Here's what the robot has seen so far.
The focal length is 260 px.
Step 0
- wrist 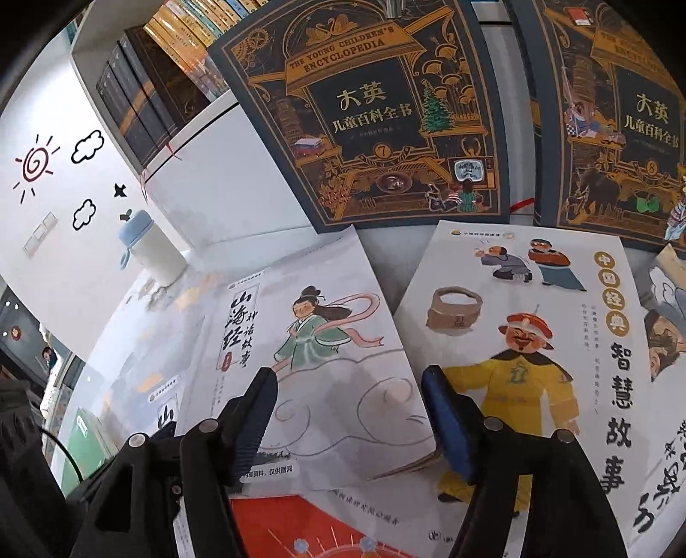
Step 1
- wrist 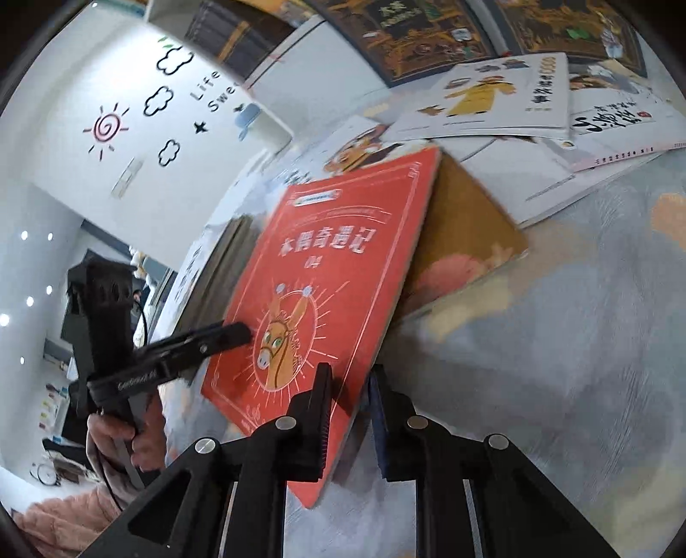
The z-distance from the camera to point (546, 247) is 0.10 m.
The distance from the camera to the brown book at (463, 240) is 0.13 m.
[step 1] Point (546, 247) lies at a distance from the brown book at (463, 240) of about 0.05 m.
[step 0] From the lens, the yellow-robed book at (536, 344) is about 0.11 m away.
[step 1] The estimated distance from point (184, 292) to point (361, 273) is 0.27 m.
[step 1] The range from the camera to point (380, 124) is 0.24 m.
